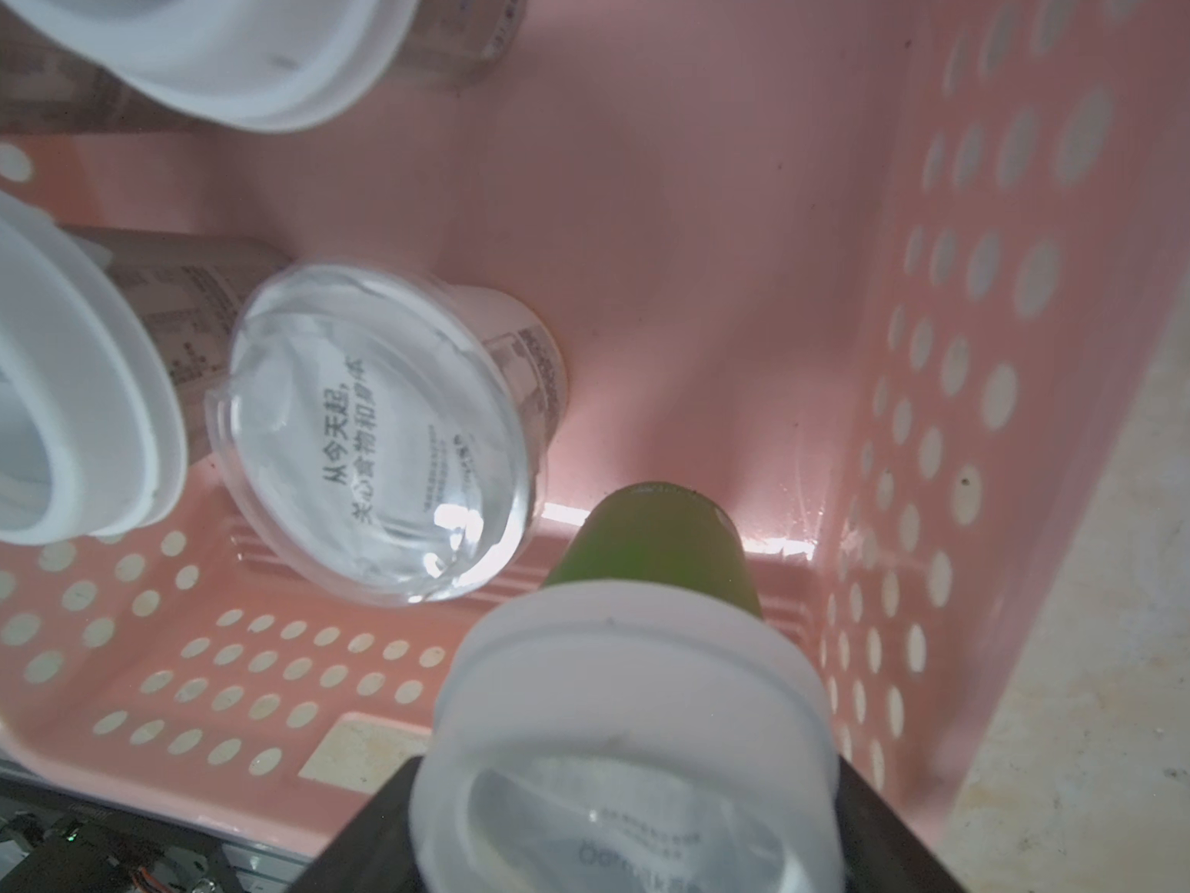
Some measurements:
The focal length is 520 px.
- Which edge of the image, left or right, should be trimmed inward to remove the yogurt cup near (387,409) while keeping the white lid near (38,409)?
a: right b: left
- a
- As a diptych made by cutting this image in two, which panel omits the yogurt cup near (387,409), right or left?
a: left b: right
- b
